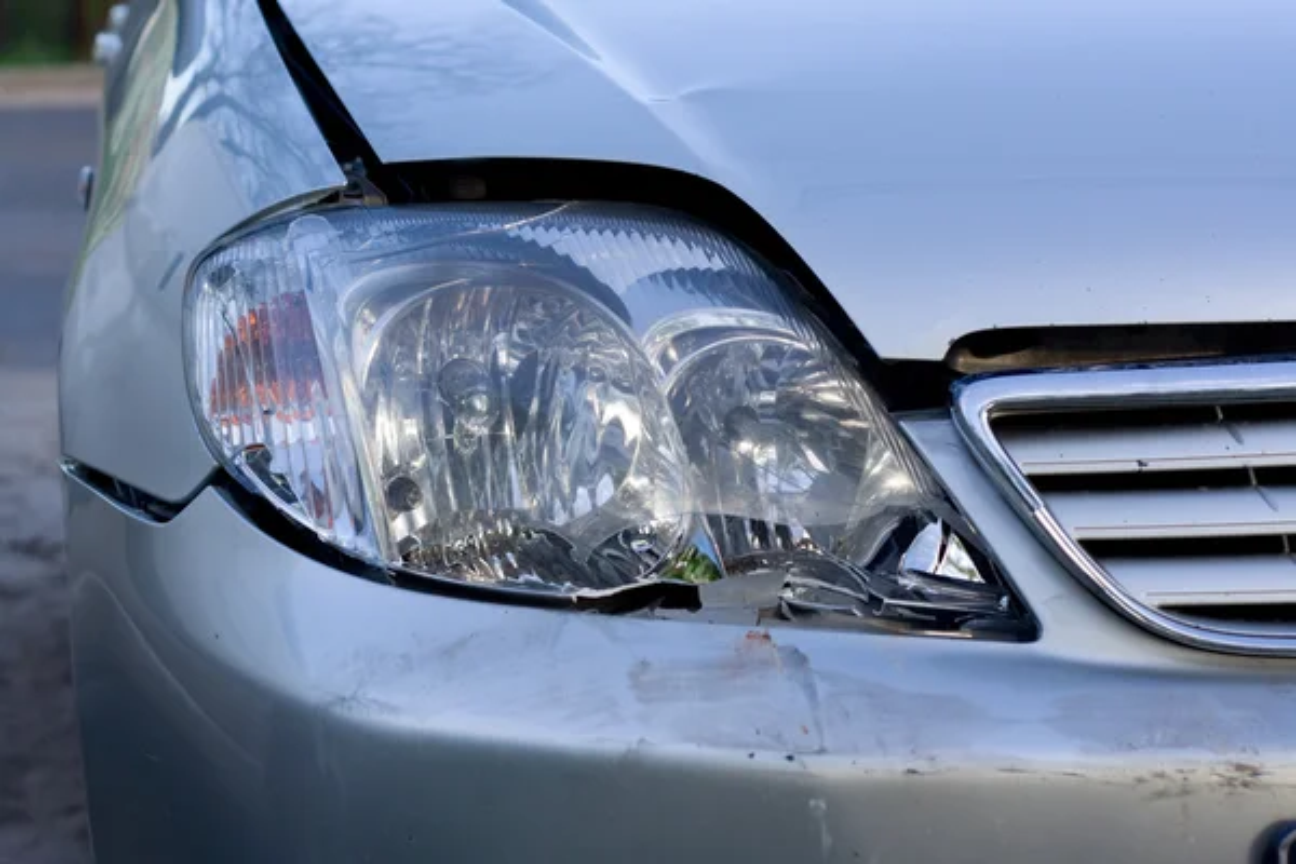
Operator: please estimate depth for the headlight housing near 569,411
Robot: Around 1.4 metres
